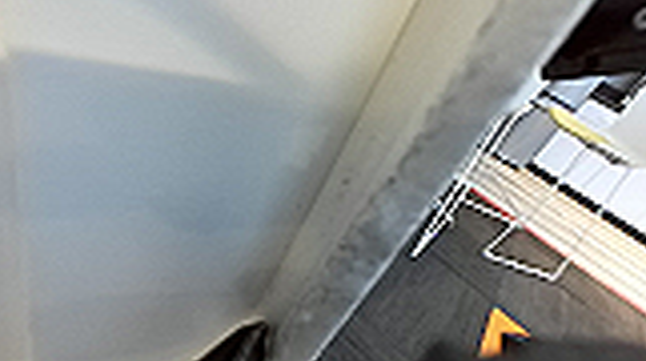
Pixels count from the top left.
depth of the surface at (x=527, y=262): 2.05 m
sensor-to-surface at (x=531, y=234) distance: 2.35 m
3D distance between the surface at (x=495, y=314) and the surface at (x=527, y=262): 0.60 m
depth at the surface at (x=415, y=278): 1.61 m
